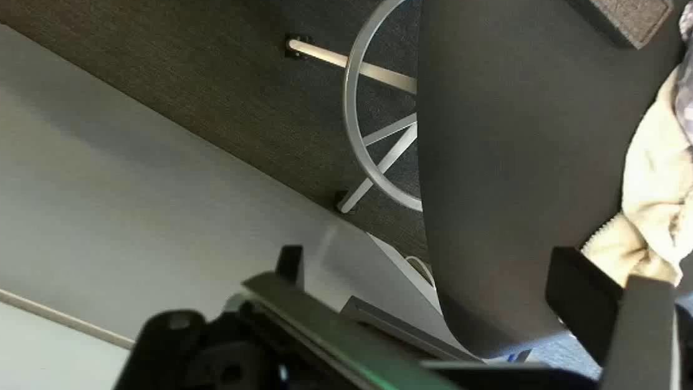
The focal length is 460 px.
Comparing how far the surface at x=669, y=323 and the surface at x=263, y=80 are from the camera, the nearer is the surface at x=669, y=323.
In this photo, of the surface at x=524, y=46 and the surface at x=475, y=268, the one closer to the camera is the surface at x=524, y=46.
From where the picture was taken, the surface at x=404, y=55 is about 1250 mm away.
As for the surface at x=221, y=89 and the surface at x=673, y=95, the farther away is the surface at x=221, y=89.
